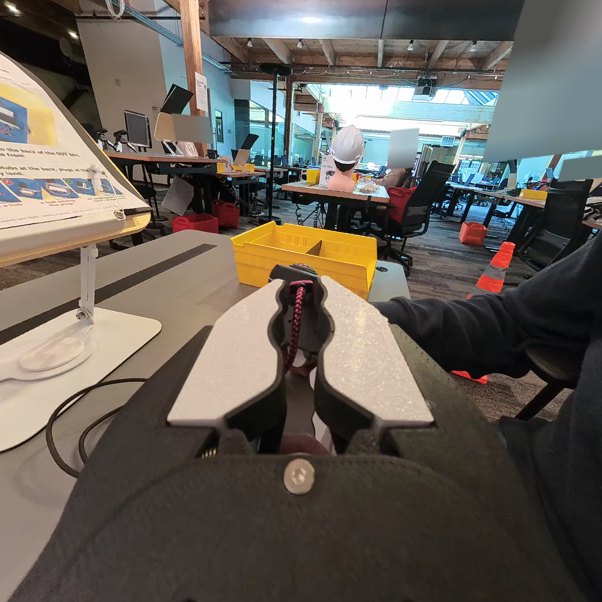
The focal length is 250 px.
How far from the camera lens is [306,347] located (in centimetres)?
25.6

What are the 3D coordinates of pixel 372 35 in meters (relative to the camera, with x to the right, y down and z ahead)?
(0.916, -3.380, 3.217)

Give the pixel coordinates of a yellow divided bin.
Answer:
(306, 250)

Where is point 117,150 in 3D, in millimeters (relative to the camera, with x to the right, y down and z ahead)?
(-1498, -1234, 2064)

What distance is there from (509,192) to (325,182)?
3.460 meters

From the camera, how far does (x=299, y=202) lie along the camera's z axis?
1962 mm

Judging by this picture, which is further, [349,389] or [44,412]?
[44,412]

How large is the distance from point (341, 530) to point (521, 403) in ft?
5.536

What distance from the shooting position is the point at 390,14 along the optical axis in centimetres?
307.3

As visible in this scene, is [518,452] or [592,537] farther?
[518,452]

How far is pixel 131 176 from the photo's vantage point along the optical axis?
2784 millimetres

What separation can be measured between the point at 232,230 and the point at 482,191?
417.7cm

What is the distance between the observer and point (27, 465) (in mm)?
225

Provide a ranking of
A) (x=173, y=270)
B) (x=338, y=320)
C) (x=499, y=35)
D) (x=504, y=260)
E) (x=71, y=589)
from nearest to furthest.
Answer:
(x=71, y=589)
(x=338, y=320)
(x=173, y=270)
(x=504, y=260)
(x=499, y=35)

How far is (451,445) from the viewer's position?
2.26 inches

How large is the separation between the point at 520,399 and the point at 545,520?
141.1cm

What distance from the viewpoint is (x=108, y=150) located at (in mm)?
2125

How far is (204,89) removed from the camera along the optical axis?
3862mm

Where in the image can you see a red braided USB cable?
(294, 329)
